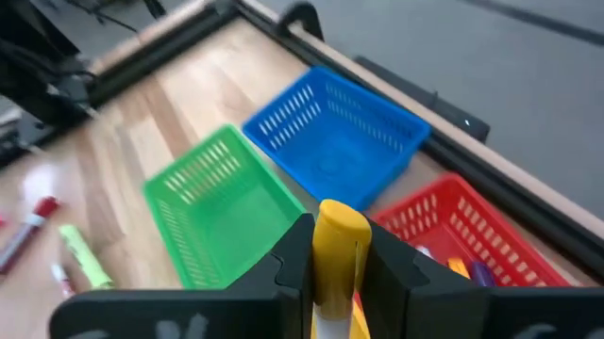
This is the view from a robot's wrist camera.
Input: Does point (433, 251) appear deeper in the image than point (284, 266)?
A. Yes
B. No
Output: A.
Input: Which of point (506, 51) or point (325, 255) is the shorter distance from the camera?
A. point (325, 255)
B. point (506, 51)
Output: A.
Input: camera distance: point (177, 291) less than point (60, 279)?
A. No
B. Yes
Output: B.
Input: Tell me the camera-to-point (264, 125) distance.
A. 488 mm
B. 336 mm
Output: B.
